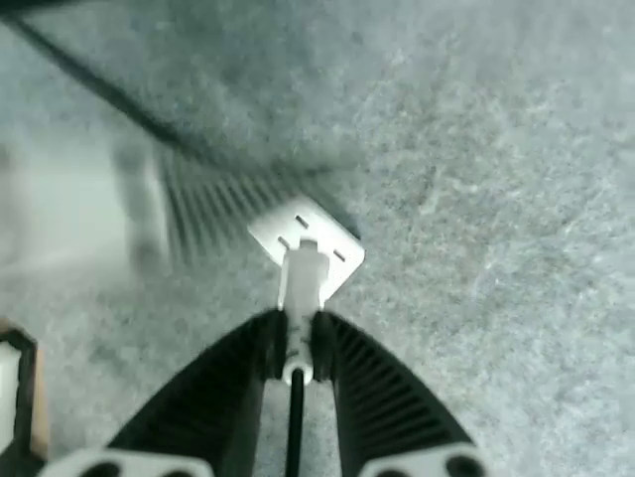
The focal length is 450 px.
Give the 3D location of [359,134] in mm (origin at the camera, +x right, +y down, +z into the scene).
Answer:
(14, -49, 209)

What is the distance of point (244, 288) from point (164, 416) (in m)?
0.134

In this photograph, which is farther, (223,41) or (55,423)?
(55,423)

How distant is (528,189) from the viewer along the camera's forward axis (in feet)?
0.704

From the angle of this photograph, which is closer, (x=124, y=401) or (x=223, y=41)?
(x=223, y=41)

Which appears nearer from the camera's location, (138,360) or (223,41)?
(223,41)

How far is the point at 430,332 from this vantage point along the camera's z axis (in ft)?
0.727

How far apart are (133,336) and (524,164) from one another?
20.6 centimetres

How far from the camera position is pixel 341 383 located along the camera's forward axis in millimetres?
100

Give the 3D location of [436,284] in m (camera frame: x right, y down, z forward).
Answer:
(0.053, 0.022, 0.219)

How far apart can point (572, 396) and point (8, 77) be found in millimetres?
310

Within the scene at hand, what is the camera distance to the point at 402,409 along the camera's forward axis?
0.090m

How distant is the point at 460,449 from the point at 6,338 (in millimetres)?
228

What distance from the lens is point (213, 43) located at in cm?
20.0

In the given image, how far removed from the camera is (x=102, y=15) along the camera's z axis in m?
0.199

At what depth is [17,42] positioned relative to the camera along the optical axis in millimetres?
200

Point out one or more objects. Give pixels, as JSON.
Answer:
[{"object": "socket", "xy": [322, 239]}]

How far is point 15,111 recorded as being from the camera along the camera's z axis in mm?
204
